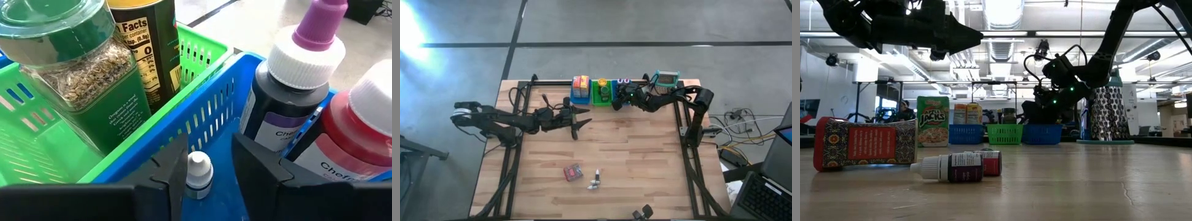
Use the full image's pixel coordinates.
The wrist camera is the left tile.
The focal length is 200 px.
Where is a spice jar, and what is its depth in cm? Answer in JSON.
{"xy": [74, 73], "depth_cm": 8.1}
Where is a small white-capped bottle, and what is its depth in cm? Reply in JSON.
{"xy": [199, 173], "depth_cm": 10.7}
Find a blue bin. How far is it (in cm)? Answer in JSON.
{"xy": [202, 116], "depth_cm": 13.2}
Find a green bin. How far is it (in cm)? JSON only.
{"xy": [37, 147], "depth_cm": 15.1}
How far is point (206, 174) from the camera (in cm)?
10.9
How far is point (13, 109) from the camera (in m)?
0.143
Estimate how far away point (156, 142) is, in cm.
10.4
